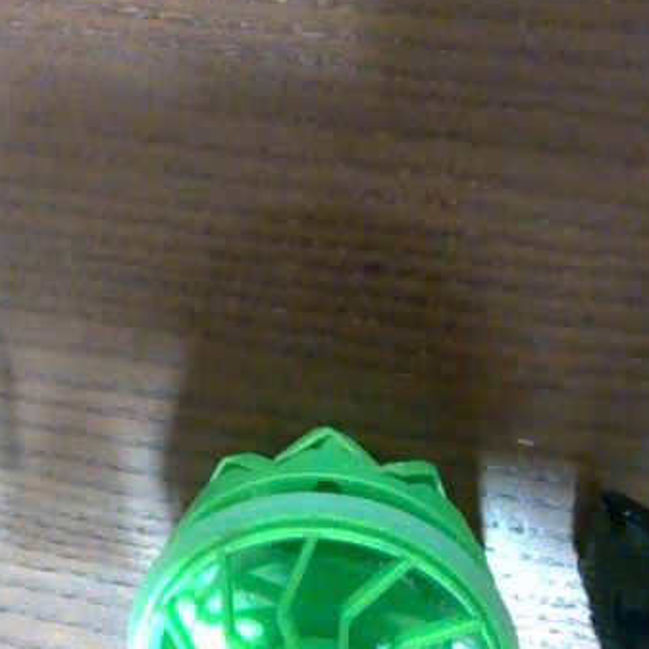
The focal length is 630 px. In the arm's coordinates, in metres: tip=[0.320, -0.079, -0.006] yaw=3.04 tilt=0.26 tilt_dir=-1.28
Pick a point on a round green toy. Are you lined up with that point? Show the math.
Round green toy: pixel (320, 561)
Going straight down, the gripper lands at: (269, 526)
Offset right in the picture ≈ 0.007 m
Offset up in the picture ≈ 0.007 m, ignoring height (the point only appears below the landing spot because of the viewpoint)
Picture right, in the arm's axes = (cos(yaw), sin(yaw)) = (cos(3.04), sin(3.04)) = (-0.995, 0.101)
Picture up, in the arm's axes = (-sin(yaw), cos(yaw)) = (-0.101, -0.995)
Move = offset right × picture right + offset up × picture up = 0.007 × (-0.995, 0.101) + 0.007 × (-0.101, -0.995) = (-0.008, -0.006) m
Target = tip + move = (0.320, -0.079) + (-0.008, -0.006) = (0.312, -0.085) m
Distance to move = √((-0.008)² + (-0.006)²) = 0.010 m
Lined up (within 0.02 m)? 0.010 < 0.02, so yes
